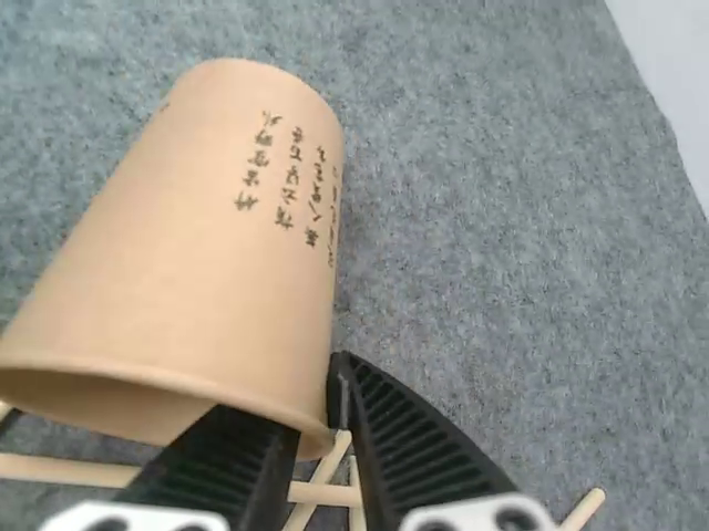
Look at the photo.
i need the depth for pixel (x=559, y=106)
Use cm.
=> Around 25.8 cm.
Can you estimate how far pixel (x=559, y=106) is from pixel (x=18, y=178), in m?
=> It comes to 0.238 m.
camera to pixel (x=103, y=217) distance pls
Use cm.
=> 10.5 cm from the camera.
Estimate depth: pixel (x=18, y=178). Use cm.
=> Depth: 14.7 cm.
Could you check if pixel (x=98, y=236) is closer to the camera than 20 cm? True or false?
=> true
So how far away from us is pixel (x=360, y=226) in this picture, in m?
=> It's 0.193 m away.
